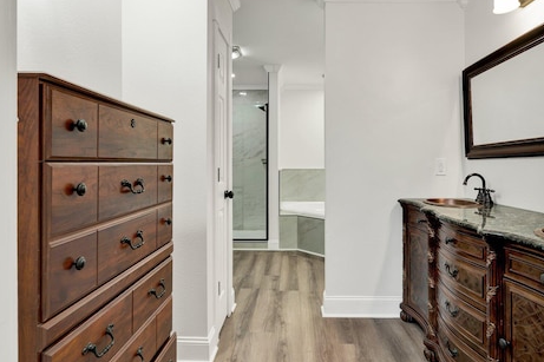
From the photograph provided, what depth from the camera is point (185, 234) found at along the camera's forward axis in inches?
85.8

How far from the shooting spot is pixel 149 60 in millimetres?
2155

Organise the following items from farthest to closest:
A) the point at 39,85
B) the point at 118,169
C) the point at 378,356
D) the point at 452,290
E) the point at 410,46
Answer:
the point at 410,46 → the point at 378,356 → the point at 452,290 → the point at 118,169 → the point at 39,85

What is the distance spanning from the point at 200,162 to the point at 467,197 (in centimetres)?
206

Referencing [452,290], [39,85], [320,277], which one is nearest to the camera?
[39,85]

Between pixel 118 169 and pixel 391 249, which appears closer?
pixel 118 169

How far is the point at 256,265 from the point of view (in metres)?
4.39

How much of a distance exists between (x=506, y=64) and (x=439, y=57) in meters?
0.65

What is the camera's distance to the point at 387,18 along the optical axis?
276 centimetres

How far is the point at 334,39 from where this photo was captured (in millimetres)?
2775

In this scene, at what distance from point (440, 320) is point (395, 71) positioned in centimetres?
183

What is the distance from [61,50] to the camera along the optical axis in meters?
1.63

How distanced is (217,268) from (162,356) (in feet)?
3.22

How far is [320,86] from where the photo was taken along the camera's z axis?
19.6ft

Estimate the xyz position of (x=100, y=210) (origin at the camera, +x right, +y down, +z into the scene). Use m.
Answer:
(-0.49, 0.08, 1.06)

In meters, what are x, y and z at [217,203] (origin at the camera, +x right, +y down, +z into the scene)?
(-0.36, 0.15, 2.46)

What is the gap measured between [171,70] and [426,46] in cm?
199

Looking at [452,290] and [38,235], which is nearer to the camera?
[38,235]

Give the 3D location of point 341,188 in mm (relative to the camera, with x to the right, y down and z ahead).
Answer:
(559, 52, 2825)

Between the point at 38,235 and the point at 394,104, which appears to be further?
the point at 394,104

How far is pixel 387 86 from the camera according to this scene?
2.79m

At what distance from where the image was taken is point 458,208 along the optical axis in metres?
2.17

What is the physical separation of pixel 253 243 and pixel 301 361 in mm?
3049
